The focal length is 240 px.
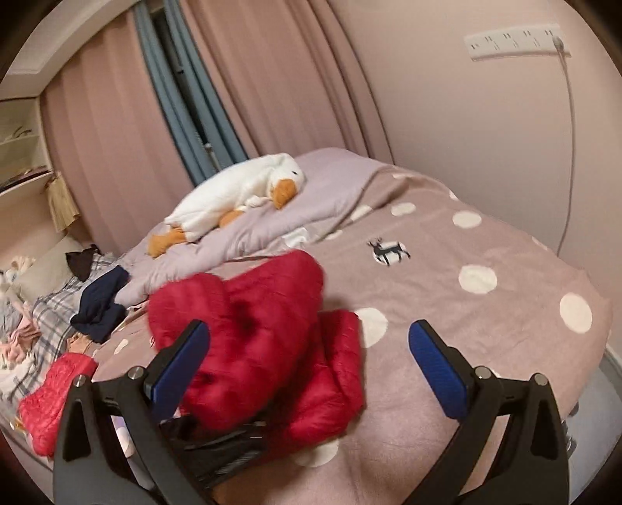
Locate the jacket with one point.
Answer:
(264, 349)

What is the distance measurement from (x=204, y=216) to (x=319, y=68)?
3.781 ft

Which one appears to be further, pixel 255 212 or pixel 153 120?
pixel 153 120

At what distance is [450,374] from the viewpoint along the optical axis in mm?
70

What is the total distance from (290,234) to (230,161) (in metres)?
0.924

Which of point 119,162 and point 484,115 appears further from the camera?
point 119,162

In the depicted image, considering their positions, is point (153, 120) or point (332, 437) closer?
point (332, 437)

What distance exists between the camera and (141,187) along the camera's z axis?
126.3 cm

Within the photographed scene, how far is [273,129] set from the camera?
1.271 metres

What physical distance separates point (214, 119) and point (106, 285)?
42.17 inches

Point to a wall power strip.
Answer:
[517, 40]

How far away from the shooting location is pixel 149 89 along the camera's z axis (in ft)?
3.186

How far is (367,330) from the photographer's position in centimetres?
32.7

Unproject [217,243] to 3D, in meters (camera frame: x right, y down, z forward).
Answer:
(-0.274, -0.030, 0.663)

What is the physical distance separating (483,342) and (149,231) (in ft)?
5.947

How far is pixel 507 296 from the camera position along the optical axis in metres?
0.258

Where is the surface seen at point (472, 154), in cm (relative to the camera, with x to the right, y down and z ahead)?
(67.7, -41.8, 76.9)

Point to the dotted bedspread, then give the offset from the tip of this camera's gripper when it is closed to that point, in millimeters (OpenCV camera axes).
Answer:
[485,310], offset (243, 43, 132)

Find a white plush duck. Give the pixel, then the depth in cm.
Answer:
(241, 194), 81.2 cm

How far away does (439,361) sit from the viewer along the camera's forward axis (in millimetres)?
80

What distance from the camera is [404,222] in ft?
1.721
